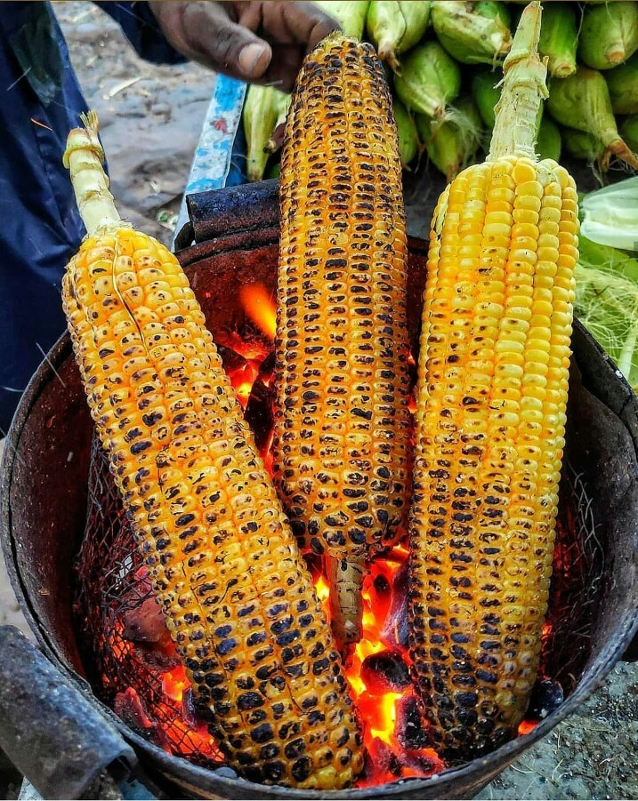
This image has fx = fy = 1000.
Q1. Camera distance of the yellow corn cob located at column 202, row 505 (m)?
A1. 0.346 metres

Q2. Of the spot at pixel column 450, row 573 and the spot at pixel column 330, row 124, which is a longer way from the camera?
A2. the spot at pixel column 330, row 124

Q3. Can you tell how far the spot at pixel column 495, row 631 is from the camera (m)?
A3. 0.343 metres

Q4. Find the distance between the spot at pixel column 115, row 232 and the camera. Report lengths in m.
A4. 0.371 metres

